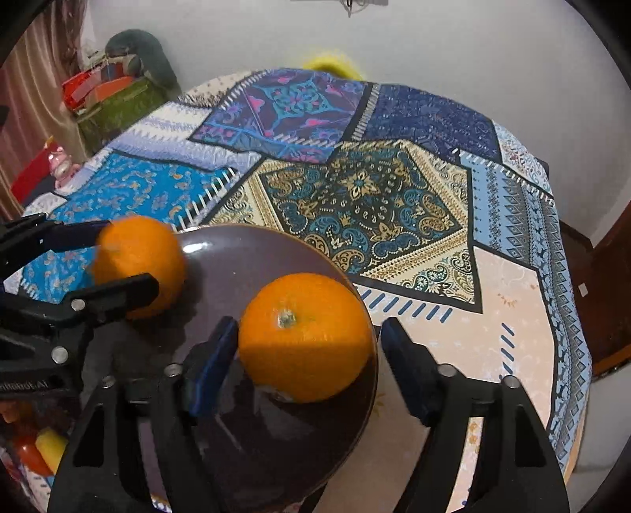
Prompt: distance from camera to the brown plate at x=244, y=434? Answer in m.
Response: It's about 0.102 meters away.

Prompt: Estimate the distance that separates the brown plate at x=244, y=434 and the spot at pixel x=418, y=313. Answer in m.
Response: ~0.129 meters

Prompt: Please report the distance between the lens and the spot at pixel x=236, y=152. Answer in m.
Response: Roughly 0.264 meters from the viewpoint.

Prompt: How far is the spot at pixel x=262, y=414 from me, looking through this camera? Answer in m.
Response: Somewhere near 0.110 meters.

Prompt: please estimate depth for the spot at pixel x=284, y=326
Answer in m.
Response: I'd say 0.097 meters.

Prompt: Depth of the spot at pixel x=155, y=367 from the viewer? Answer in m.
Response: Depth: 0.121 meters.

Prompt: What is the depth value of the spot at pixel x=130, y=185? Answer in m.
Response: Estimated at 0.230 meters.

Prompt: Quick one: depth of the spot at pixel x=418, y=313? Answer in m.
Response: It's roughly 0.149 meters from the lens.

